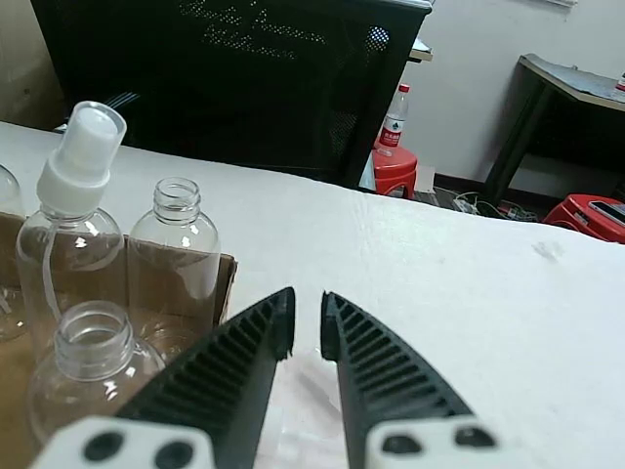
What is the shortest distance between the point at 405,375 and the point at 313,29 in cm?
52.1

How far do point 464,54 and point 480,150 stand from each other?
1.638ft

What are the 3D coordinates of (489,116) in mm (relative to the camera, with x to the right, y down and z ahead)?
(848, -589, 2202)

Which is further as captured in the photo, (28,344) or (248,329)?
(28,344)

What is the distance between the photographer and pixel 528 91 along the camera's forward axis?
2.125 meters

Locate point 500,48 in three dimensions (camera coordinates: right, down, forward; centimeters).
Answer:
(83.2, -85.8, 203.4)

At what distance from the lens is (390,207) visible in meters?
0.466

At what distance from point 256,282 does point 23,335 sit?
0.145 metres

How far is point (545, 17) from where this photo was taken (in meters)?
1.956

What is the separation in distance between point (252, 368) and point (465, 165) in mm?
2417

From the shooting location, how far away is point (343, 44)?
1.814ft

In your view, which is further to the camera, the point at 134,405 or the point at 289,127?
the point at 289,127

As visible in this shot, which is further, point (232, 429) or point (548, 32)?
point (548, 32)

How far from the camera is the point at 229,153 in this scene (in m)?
0.680

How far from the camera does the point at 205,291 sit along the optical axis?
23.1 centimetres

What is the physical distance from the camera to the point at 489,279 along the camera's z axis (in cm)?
40.3

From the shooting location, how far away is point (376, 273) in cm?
37.2

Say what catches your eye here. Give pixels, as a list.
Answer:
- black mesh chair (244, 78)
